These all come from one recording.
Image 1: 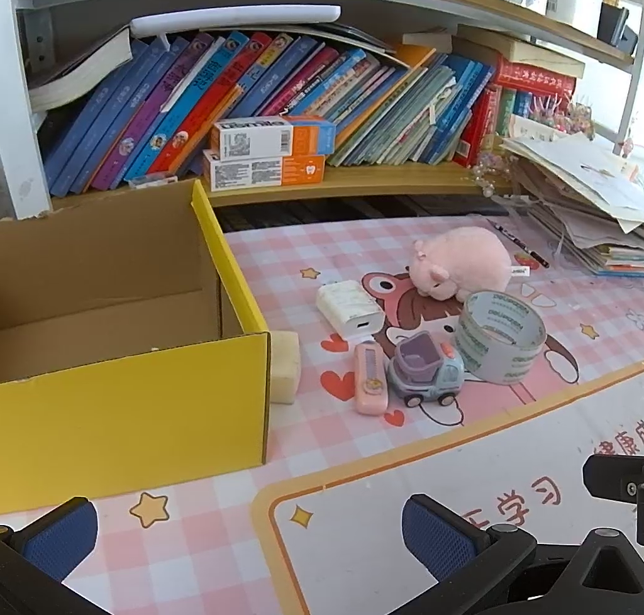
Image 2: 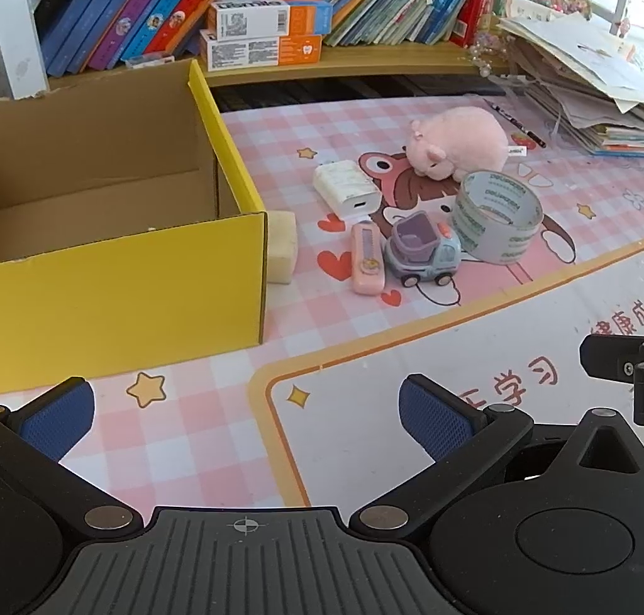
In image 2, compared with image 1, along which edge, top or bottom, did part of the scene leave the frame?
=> top
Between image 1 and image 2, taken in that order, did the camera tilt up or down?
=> down
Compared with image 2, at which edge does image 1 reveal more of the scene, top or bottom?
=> top
